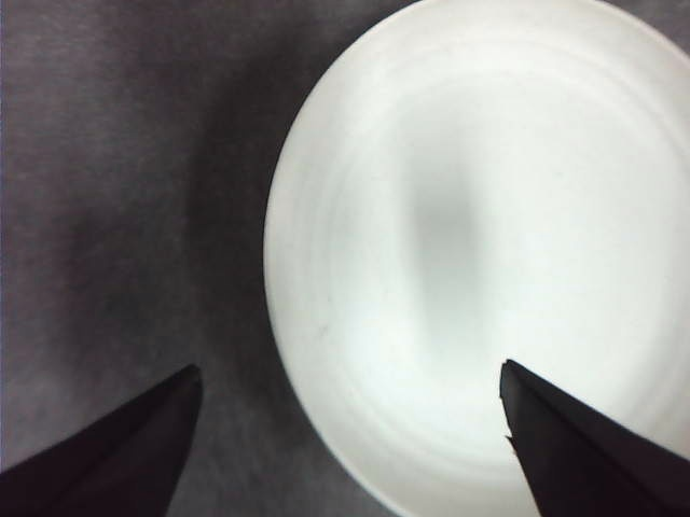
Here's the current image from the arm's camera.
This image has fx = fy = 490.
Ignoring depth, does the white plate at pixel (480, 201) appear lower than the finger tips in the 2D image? no
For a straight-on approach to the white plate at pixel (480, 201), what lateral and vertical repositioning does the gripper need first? 51 mm to the right, 23 mm up
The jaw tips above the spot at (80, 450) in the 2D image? yes
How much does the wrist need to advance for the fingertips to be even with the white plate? 89 mm
